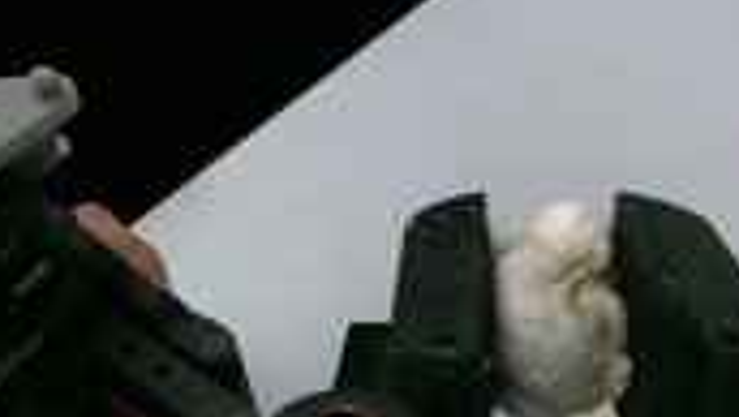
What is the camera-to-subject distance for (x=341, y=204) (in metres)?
0.427

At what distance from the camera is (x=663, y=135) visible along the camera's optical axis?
322mm

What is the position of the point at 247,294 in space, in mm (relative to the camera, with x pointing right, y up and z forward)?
(-53, -38, 419)

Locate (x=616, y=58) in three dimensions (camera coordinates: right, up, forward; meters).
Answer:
(0.102, 0.062, 0.374)

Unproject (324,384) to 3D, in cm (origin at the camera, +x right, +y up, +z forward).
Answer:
(-1.5, -6.3, 33.9)

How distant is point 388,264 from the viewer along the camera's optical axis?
0.369m

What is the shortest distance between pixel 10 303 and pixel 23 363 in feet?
0.037

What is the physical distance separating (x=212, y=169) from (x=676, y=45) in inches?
11.22

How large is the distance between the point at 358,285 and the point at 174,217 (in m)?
0.191

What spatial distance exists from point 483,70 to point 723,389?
37.4 cm

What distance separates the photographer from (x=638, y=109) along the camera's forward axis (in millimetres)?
341

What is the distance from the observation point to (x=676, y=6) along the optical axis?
375mm

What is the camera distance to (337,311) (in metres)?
0.367

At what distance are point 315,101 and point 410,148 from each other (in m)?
0.118

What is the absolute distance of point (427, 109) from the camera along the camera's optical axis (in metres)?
0.441

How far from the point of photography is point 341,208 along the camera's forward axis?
42.3 centimetres

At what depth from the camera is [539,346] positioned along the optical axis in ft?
0.282
